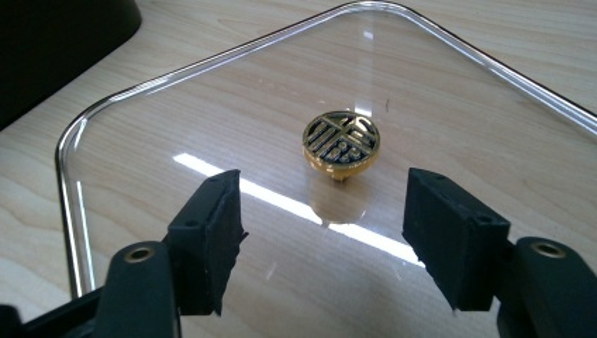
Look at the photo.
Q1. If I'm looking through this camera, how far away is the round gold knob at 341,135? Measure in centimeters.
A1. 13.0

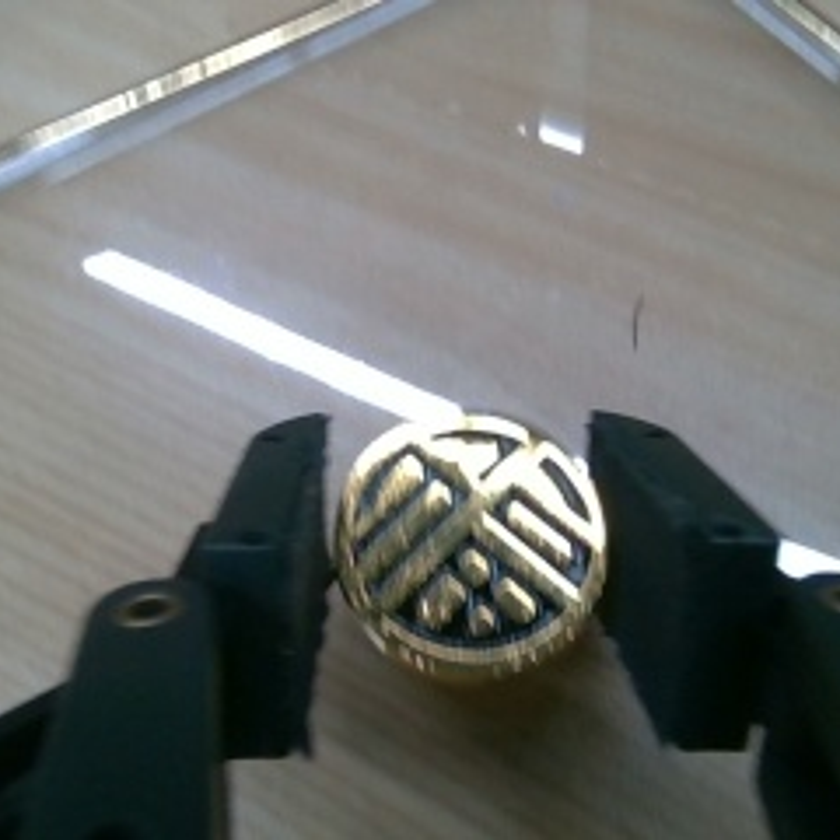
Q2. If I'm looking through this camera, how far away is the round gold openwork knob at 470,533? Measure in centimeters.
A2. 7.9

